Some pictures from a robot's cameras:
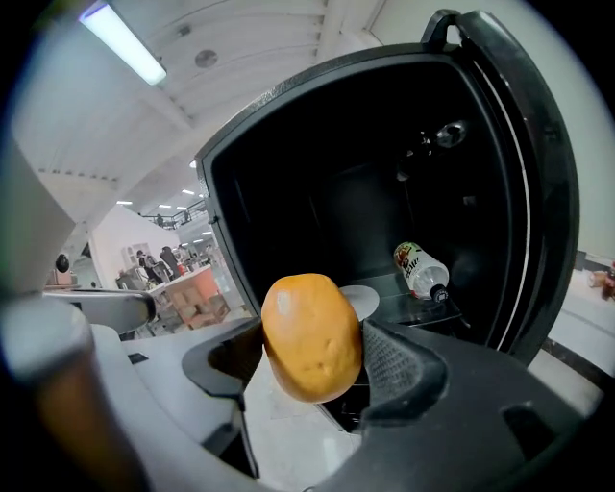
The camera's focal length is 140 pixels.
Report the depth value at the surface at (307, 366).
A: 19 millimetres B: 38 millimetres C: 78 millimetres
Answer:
C: 78 millimetres
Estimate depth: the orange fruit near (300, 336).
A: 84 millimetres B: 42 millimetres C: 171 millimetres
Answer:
A: 84 millimetres
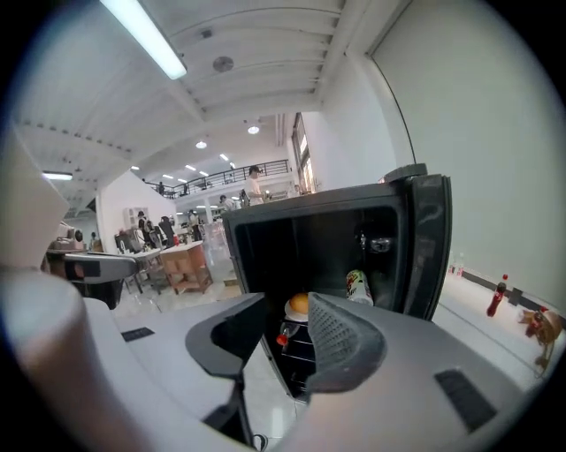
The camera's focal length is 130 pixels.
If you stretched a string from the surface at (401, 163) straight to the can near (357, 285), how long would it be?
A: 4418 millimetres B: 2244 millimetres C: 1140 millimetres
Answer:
C: 1140 millimetres
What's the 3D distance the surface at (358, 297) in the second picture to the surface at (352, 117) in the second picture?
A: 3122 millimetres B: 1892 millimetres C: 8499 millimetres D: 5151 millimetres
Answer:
B: 1892 millimetres
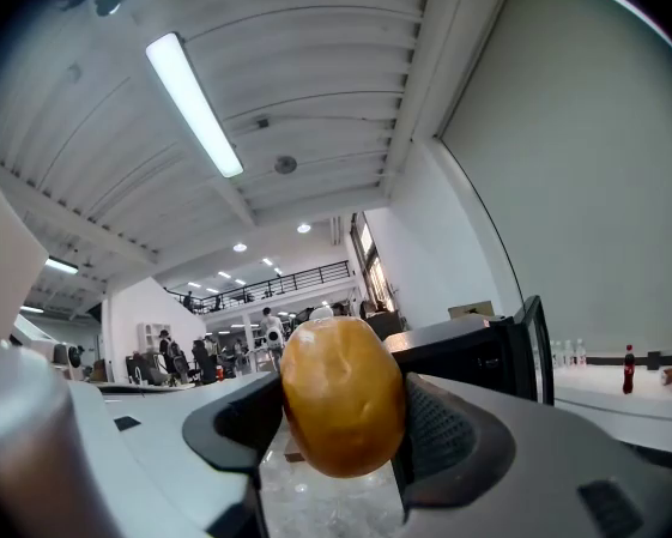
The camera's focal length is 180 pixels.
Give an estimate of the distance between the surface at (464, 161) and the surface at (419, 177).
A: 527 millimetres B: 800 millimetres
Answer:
A: 527 millimetres
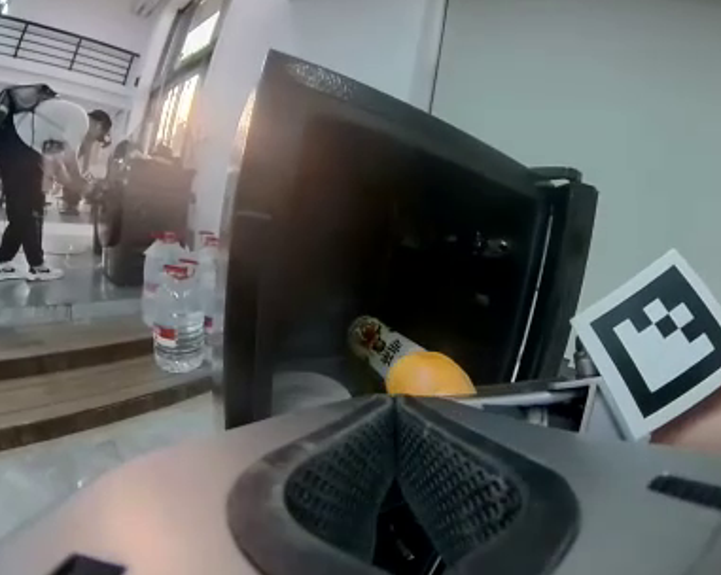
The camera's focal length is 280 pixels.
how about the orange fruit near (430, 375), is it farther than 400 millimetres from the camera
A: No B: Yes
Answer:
A: No
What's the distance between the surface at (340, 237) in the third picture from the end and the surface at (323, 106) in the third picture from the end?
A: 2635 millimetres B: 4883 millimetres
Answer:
A: 2635 millimetres
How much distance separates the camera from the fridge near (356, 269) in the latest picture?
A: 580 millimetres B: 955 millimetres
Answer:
A: 580 millimetres
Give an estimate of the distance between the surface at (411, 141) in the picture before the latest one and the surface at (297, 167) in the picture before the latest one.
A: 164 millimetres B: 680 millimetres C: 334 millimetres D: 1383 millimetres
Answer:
D: 1383 millimetres
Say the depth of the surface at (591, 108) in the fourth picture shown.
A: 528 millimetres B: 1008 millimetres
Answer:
B: 1008 millimetres
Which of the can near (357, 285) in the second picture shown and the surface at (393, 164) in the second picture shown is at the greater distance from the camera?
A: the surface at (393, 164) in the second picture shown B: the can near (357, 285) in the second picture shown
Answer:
A: the surface at (393, 164) in the second picture shown
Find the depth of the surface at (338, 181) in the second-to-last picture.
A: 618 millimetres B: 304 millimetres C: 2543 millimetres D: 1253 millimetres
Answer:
C: 2543 millimetres
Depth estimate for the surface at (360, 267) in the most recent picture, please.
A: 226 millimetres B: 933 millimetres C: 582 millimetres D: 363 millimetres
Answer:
C: 582 millimetres
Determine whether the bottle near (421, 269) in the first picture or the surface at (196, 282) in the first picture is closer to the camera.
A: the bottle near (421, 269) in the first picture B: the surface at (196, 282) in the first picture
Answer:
A: the bottle near (421, 269) in the first picture
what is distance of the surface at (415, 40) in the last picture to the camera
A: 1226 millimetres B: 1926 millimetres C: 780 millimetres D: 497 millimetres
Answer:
A: 1226 millimetres
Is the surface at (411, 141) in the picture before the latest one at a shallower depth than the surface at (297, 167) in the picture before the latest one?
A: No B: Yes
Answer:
B: Yes
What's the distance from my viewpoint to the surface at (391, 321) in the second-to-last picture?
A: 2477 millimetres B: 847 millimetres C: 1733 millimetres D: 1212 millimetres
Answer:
A: 2477 millimetres
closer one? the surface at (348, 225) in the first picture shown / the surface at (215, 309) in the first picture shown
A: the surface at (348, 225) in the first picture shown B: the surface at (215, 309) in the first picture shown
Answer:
A: the surface at (348, 225) in the first picture shown
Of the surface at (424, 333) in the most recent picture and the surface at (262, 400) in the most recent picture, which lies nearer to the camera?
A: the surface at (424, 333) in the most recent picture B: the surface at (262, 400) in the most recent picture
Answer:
B: the surface at (262, 400) in the most recent picture
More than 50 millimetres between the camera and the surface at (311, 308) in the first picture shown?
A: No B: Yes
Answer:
B: Yes
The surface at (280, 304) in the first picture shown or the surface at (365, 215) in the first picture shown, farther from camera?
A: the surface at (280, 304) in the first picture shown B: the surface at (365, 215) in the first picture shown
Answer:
B: the surface at (365, 215) in the first picture shown
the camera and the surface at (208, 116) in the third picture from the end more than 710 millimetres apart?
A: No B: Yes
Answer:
B: Yes
